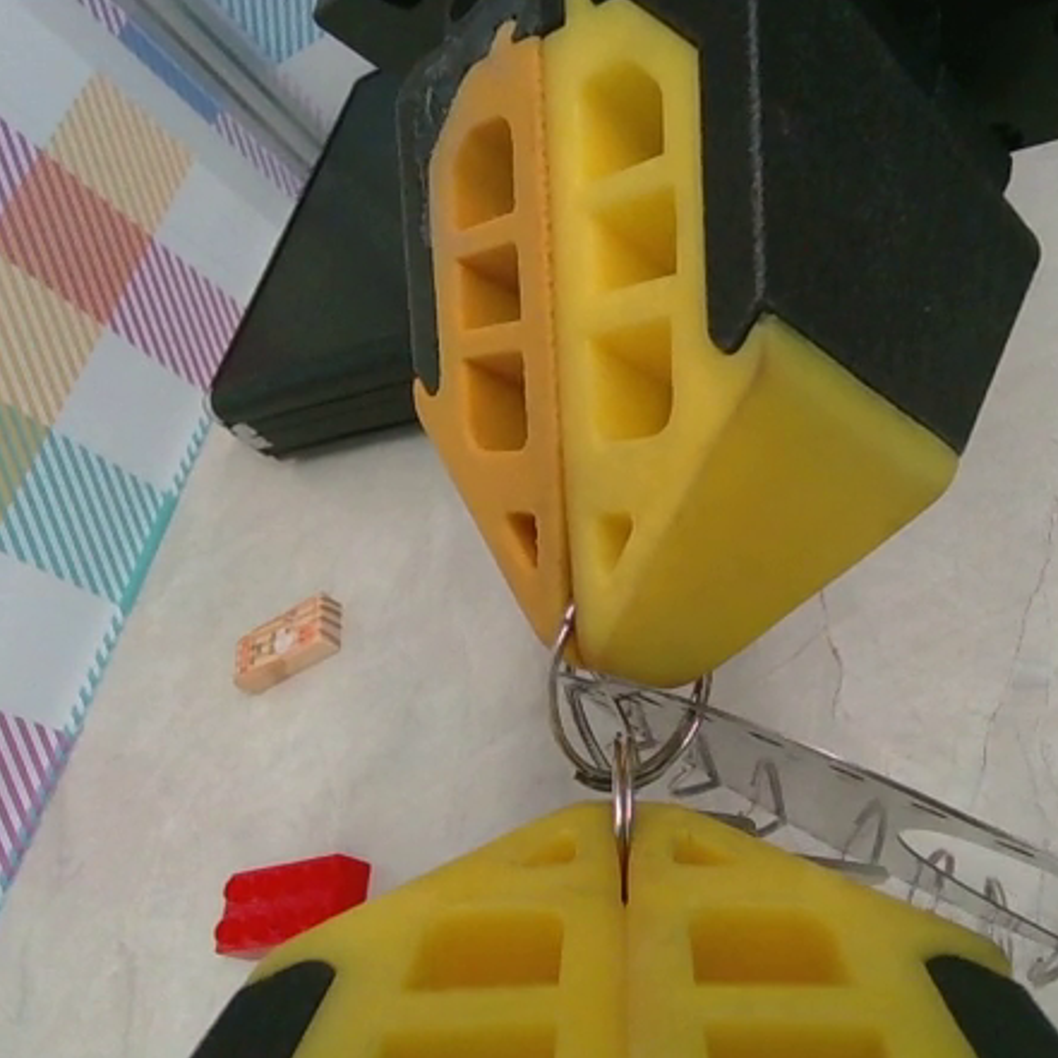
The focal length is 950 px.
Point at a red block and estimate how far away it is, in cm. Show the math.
Position in the image: (277, 903)
Opposite edges: (220, 920), (368, 890)
Size in pixels = √((368 - 220)² + (920 - 890)²) = 151 px
Physical size ≈ 6.4 cm
Depth = focal length · physical size / size in pixels = 950 · 6.4 / 151 = 40.3 cm
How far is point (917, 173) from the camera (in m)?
0.086
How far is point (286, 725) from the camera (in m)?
0.460
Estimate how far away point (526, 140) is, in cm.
9.2
